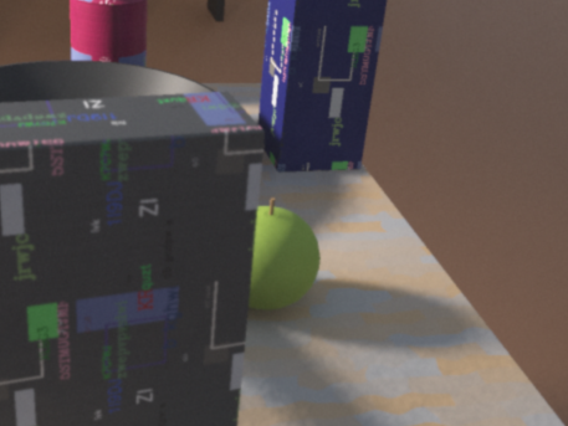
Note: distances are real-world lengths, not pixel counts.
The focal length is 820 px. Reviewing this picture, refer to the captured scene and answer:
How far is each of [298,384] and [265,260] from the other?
7.0 centimetres

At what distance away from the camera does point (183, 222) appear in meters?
0.270

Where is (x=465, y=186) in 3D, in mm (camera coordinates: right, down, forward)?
(489, -70, 2233)

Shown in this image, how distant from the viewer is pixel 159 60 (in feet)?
9.567

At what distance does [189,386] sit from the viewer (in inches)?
12.03

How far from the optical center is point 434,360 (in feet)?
1.518

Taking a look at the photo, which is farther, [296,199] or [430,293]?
[296,199]

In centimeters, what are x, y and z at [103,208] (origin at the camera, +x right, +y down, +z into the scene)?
(-5.6, -0.2, 25.6)

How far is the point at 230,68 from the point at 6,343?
106.22 inches

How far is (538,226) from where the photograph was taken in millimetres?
2070

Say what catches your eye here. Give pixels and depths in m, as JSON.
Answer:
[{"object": "jar", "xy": [108, 14], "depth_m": 0.698}]

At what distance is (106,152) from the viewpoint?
248 millimetres

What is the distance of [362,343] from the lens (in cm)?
47.0

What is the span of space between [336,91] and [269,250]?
21.9cm

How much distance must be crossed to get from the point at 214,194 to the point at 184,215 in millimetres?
12

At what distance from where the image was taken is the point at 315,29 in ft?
1.989
